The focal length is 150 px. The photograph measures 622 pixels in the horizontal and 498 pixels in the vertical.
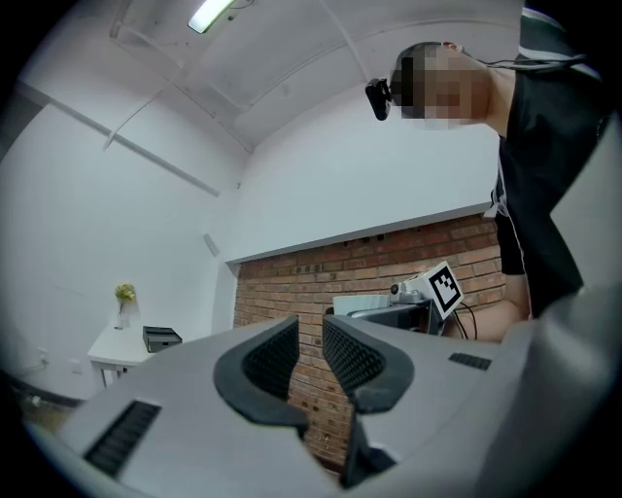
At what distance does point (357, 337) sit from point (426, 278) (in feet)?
0.508

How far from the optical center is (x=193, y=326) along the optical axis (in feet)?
3.199

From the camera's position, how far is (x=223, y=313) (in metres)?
1.098

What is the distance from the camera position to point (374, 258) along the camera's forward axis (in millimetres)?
674

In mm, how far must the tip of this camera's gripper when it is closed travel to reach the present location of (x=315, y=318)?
719

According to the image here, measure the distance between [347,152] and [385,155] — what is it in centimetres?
25.5

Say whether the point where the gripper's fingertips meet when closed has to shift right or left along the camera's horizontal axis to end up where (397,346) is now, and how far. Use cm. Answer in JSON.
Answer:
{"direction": "right", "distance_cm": 3.7}

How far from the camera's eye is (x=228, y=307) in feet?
3.800

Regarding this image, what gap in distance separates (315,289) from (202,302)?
106.5cm

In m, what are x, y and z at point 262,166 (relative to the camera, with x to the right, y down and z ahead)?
(-0.504, -0.863, 1.413)

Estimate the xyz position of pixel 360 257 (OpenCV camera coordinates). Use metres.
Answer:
(0.252, 0.049, 0.717)

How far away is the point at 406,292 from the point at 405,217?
47.4 centimetres

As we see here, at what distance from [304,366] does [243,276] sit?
887mm

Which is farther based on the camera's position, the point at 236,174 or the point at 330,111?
the point at 236,174

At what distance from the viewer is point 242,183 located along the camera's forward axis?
5.137 ft

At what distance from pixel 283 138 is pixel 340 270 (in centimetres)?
158.4

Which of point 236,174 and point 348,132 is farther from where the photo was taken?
point 236,174

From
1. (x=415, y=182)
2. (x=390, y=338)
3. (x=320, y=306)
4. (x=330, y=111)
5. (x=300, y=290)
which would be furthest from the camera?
(x=330, y=111)

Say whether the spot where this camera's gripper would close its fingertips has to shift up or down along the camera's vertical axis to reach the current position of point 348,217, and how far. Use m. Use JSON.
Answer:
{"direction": "up", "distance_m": 0.198}

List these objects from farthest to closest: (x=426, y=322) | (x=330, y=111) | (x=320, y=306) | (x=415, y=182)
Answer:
(x=330, y=111), (x=320, y=306), (x=415, y=182), (x=426, y=322)

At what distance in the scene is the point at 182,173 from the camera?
103.7 centimetres

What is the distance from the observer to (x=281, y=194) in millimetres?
1045

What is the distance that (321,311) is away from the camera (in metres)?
0.741

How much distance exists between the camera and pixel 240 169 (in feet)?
5.304

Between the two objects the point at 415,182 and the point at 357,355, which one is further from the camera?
the point at 415,182

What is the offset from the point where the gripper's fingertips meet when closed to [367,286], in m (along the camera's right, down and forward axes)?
(0.263, 0.130, 0.541)

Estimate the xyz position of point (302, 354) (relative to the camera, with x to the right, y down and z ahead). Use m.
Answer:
(-0.042, 0.608, 0.724)
